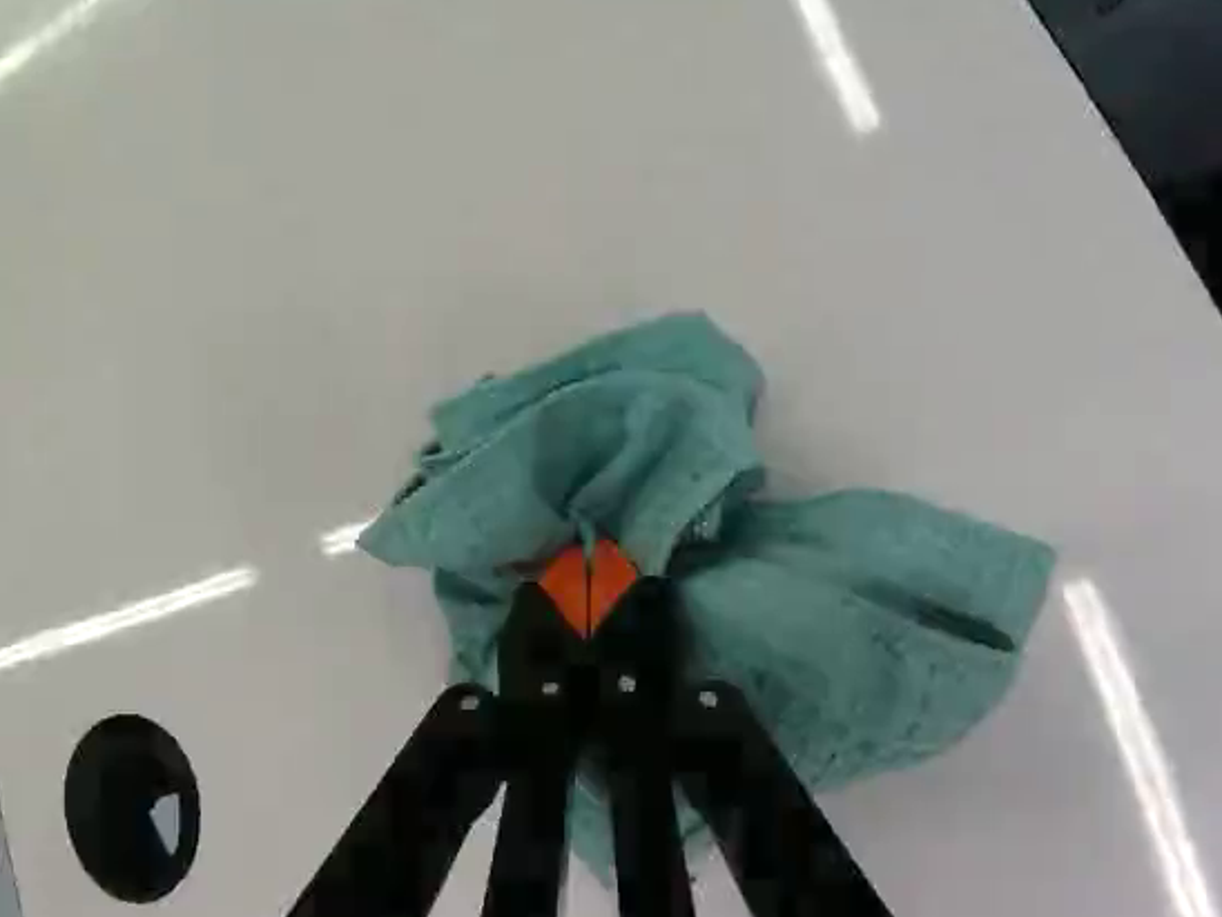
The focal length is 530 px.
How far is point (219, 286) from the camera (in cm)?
26.4
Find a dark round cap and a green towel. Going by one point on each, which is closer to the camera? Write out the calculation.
Dark round cap: at (132, 811), depth ≈ 24.6 cm
Green towel: at (621, 440), depth ≈ 16.6 cm
Comparison: 16.6 < 24.6
Answer: green towel
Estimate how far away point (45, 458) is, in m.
0.273
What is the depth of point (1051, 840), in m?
0.172
